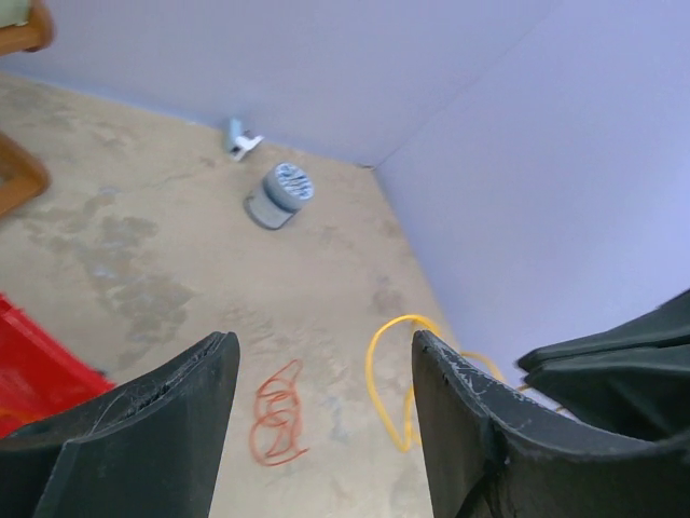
how far away is the spot at pixel x=12, y=339 from the camera in this shot
Use mm. No need to be exact. Leave out the unit. -> 290
In this picture, how far from the camera is the spot at pixel x=421, y=263 in mm? No need to be exact. Leave out the unit. -> 910
Camera-wise, the spot at pixel x=548, y=435 or the spot at pixel x=596, y=364, which is closer? -> spot at pixel x=548, y=435
what is distance of the spot at pixel x=360, y=380 to the camera
Use mm. No need to be exact. Leave out the unit. -> 600
